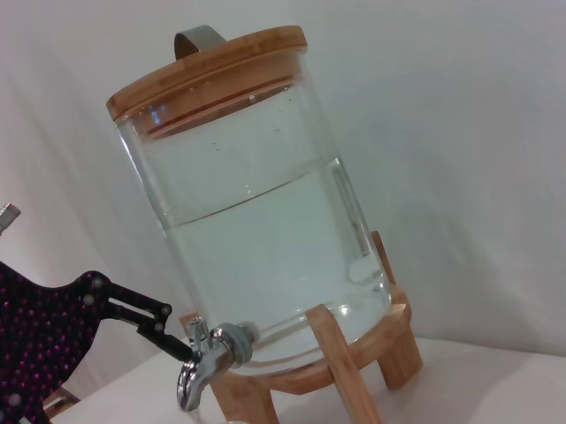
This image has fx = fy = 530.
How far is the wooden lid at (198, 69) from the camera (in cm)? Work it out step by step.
Physical size ≈ 14.7 cm
Edge pixels: (107, 104), (301, 32)
Size in pixels = √((301 - 107)² + (104 - 32)²) = 207 px
Depth = focal length × physical size / size in pixels = 530 × 14.7 / 207 = 37.6 cm
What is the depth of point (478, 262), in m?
0.505
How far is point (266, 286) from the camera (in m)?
0.386
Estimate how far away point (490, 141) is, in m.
0.449
